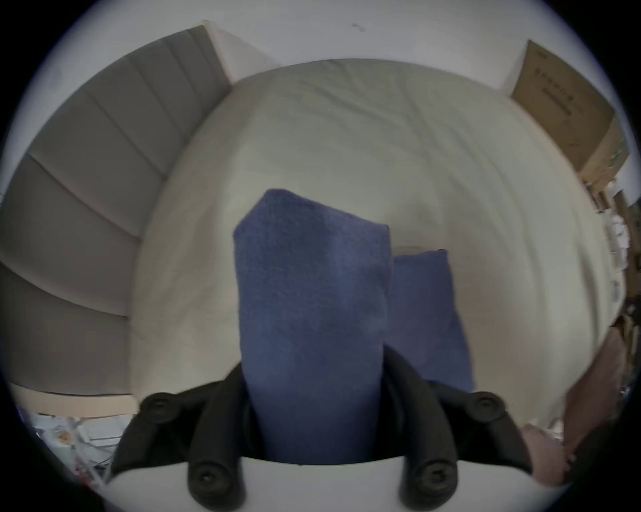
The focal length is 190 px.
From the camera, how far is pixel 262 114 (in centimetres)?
36.0

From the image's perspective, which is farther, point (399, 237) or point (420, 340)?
point (399, 237)

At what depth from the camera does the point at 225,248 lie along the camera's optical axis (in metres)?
0.241

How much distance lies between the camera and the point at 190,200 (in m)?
0.290

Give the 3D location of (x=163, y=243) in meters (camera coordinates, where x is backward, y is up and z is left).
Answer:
(-0.273, 0.024, 0.290)

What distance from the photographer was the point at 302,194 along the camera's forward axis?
0.814 ft

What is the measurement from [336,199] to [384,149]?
0.418ft

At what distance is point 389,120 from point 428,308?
13.29 inches

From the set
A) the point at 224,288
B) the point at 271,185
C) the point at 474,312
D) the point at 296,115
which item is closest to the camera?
the point at 474,312

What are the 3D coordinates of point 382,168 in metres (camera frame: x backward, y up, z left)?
(-0.246, 0.128, -0.088)

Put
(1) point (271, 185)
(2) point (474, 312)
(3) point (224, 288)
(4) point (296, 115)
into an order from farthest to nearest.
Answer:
(4) point (296, 115) → (1) point (271, 185) → (3) point (224, 288) → (2) point (474, 312)

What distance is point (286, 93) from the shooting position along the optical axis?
396 mm

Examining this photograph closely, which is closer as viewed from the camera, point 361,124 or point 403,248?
point 403,248

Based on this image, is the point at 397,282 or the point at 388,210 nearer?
the point at 397,282

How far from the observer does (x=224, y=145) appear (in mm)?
334

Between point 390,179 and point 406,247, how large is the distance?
10.3cm

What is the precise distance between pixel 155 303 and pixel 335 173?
36.5 centimetres

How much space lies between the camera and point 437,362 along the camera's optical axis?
0.155 metres

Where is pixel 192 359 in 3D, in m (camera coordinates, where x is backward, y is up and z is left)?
(-0.203, -0.145, 0.182)

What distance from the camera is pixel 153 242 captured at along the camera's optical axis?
28.2 cm

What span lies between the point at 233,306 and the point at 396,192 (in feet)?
0.842

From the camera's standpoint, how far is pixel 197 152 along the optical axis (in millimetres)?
354

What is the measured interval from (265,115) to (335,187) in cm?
30.4
